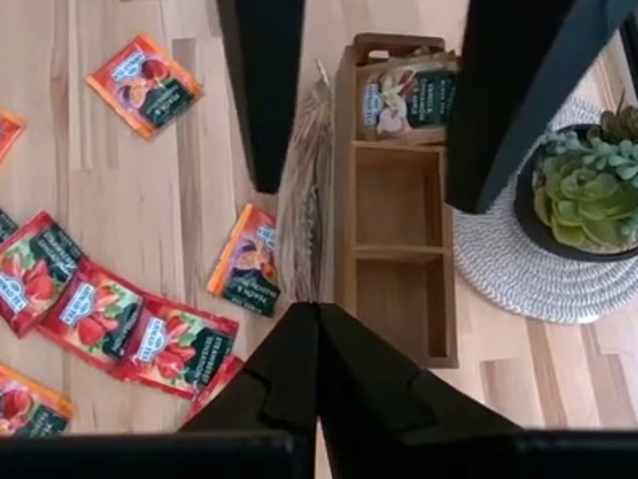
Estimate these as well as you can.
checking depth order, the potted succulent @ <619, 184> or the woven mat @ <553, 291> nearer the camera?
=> The potted succulent, I think.
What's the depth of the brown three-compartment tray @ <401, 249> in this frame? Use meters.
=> It's about 0.376 meters away.
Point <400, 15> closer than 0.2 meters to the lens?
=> nope
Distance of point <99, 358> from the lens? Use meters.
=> About 0.376 meters.
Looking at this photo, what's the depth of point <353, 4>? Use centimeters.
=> Looks like 46.8 centimeters.
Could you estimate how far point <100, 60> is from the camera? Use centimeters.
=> It's 42.5 centimeters away.
